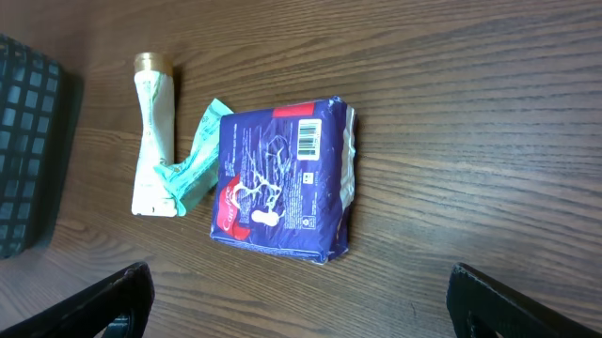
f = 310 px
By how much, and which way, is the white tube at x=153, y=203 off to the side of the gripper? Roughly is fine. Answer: Left 7 inches.
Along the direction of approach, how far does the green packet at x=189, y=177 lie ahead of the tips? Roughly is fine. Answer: Roughly 9 inches.
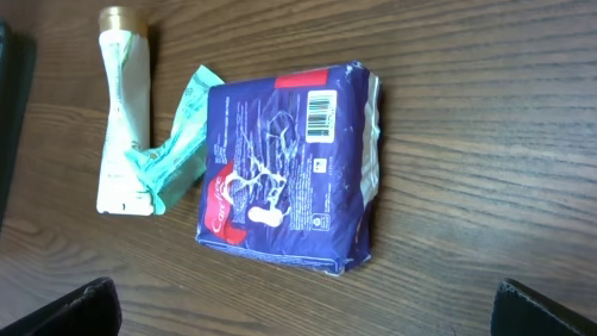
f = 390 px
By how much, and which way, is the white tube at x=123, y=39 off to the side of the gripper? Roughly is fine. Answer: Left 7 inches.
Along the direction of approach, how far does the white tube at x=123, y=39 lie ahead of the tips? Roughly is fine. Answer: Roughly 13 inches.
